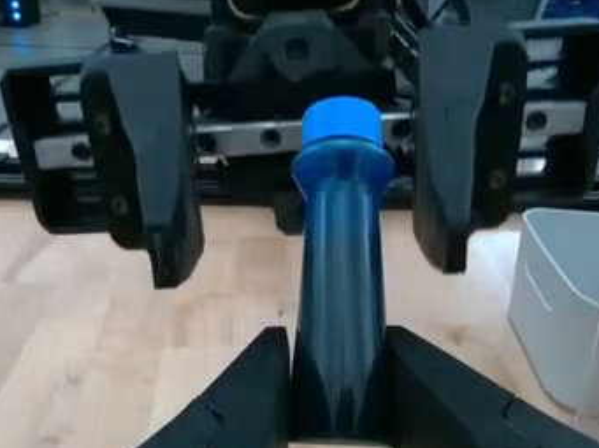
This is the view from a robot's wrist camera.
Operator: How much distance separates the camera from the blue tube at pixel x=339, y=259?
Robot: Approx. 10 centimeters
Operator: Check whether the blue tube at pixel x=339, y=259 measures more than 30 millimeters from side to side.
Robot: No
